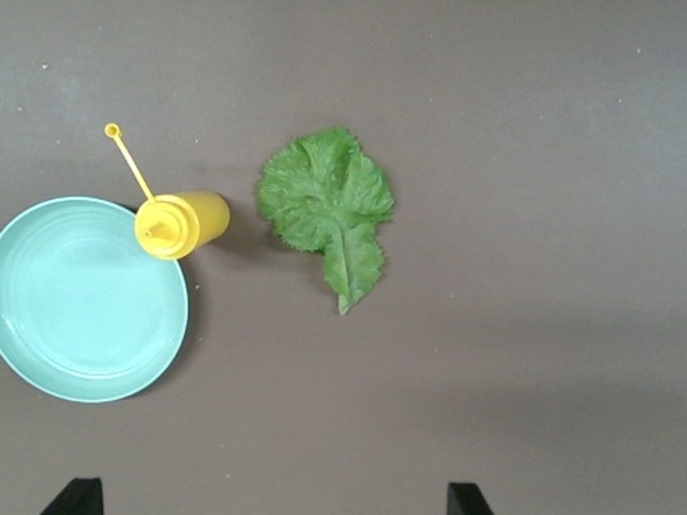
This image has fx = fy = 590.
The depth of the spot at pixel (x=613, y=396) is 23.0 in.
Seen from the camera, the spot at pixel (x=522, y=143) lies at a depth of 21.8 in.
From the viewpoint of this photo, the spot at pixel (x=285, y=261) is 22.2 in away.
